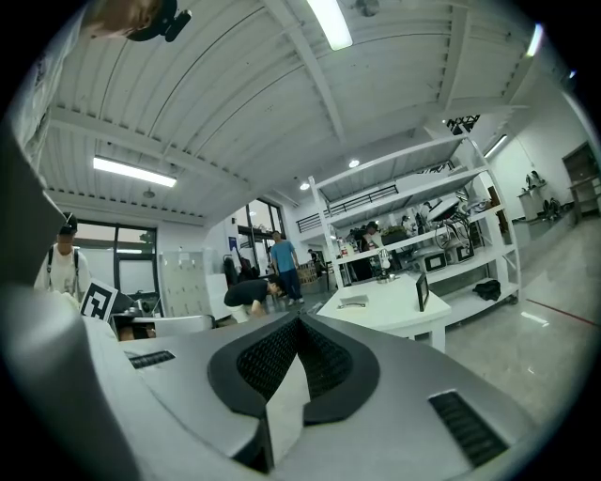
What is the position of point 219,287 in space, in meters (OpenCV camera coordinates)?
(-1.872, 1.072, 2.903)

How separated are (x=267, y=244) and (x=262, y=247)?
1.026ft

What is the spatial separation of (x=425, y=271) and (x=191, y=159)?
3.134 m

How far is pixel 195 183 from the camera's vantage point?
2150 millimetres

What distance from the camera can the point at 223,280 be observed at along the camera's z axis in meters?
3.030

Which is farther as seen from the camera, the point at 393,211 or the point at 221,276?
the point at 221,276

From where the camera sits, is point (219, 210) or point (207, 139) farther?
point (219, 210)

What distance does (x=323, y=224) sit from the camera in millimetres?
1401

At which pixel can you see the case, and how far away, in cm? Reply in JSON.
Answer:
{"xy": [354, 302], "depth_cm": 67.1}

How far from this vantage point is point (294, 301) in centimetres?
304.6

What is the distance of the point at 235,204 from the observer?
2.902 metres

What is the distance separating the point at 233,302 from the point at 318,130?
2.730 metres

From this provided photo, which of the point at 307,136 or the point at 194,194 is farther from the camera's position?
the point at 194,194

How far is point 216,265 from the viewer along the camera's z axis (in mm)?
3375

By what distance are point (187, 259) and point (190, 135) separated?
231.0 cm

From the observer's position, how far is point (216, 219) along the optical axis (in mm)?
3234

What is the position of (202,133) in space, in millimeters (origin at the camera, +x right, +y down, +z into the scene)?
(-1247, -1358, 1321)

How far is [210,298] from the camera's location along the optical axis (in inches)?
104.88
